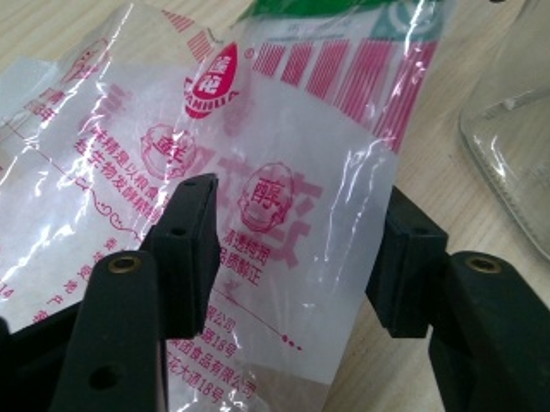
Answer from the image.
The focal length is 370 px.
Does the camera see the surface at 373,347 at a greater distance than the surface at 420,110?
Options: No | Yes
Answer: No
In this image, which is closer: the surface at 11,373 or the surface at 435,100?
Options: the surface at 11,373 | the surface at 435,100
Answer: the surface at 11,373
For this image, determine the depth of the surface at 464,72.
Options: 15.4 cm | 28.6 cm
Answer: 15.4 cm
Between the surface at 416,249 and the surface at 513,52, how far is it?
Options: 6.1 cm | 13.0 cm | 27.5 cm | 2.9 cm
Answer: 13.0 cm
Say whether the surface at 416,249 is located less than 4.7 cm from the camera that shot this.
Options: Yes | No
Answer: No
